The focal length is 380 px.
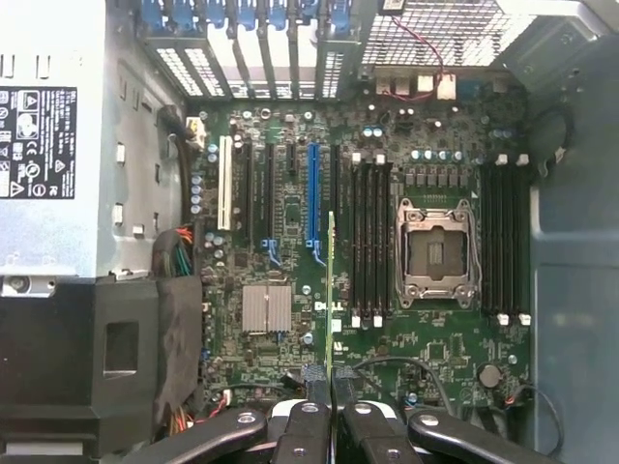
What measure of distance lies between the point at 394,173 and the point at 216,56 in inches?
7.28

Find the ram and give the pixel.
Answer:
(331, 280)

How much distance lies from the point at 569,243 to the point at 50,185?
373mm

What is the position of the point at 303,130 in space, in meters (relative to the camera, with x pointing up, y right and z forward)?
(0.101, -0.005, 0.362)

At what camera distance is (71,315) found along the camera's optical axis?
0.679 feet

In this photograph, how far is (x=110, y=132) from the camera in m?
0.226

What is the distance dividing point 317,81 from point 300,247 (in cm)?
14.7

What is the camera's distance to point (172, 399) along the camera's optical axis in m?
0.266

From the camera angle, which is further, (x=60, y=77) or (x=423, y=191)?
(x=423, y=191)

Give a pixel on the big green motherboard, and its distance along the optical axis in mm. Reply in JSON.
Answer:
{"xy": [445, 338], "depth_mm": 355}

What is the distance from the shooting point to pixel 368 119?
1.188 ft

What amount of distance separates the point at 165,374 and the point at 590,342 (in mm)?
308

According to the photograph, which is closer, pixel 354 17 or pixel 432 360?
pixel 354 17

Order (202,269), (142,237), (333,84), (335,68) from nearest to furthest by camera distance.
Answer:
(142,237)
(335,68)
(333,84)
(202,269)

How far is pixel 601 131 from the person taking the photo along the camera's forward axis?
0.276 metres

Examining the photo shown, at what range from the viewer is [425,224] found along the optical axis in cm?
35.2

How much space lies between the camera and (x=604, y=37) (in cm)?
23.5

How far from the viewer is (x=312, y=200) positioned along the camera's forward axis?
35.1 centimetres

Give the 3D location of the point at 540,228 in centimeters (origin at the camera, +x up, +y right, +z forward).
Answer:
(0.7, 21.5, 35.0)
